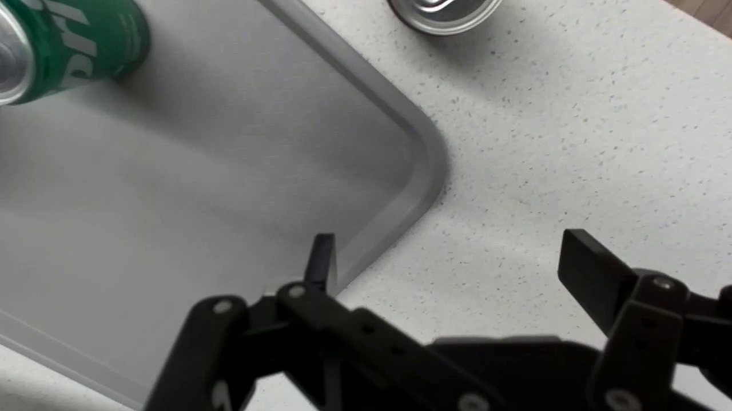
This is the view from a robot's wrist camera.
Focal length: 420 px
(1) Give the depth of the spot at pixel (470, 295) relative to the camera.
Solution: 378 mm
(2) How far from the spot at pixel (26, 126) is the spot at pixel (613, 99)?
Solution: 429 mm
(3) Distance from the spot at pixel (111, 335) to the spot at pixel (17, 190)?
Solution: 157 mm
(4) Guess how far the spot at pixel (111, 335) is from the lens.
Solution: 401 mm
